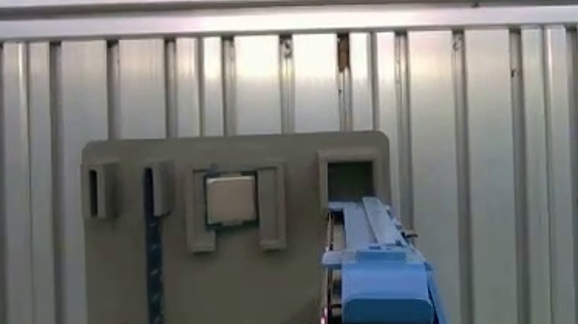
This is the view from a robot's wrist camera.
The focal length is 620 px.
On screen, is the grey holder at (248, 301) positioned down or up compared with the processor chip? down
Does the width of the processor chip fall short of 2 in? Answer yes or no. Yes
